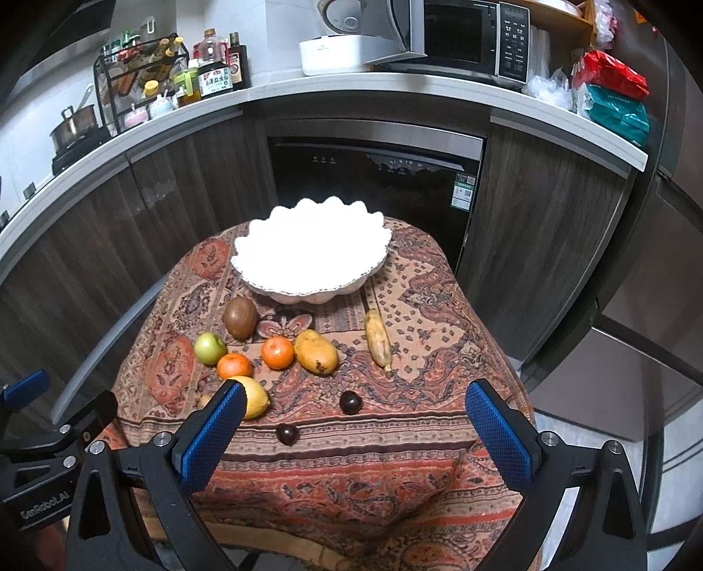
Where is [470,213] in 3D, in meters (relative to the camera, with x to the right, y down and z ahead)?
(0.262, -0.202, 0.556)

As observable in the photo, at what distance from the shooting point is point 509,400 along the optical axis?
305 millimetres

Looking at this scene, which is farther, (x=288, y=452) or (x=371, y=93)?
(x=371, y=93)

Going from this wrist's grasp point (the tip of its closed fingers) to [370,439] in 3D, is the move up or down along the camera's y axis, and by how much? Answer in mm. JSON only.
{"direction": "down", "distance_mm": 123}

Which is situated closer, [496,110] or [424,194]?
[496,110]

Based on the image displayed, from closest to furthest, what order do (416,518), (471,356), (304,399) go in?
(416,518)
(304,399)
(471,356)

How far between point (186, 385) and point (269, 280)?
0.230 metres

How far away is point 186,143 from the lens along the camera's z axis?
19.43 inches

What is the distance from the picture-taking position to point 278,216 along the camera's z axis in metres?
0.539

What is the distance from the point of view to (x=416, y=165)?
0.543 metres

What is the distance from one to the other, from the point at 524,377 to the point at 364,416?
2.375 ft

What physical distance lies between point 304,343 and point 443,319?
21.3cm

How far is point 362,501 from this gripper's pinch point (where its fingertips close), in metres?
0.210

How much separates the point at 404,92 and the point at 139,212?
0.643 m

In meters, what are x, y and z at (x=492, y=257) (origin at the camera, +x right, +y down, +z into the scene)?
(0.339, -0.109, 0.601)

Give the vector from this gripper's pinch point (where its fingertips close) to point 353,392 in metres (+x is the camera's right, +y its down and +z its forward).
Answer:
(-0.003, 0.075, 0.190)

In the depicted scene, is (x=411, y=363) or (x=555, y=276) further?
(x=555, y=276)

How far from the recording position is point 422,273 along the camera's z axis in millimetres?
481

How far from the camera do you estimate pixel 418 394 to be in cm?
32.8

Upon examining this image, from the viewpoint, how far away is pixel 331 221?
553mm

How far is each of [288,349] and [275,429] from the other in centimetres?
10.8

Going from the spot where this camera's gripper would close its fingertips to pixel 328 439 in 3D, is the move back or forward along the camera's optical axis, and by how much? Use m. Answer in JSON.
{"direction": "forward", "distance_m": 0.163}

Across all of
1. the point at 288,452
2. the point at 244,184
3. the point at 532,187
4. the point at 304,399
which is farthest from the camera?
the point at 244,184

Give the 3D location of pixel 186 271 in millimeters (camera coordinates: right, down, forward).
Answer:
(-379, -69, 523)

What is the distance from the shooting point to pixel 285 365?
351 mm

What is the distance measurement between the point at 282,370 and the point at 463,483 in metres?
0.273

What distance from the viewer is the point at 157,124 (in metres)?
0.383
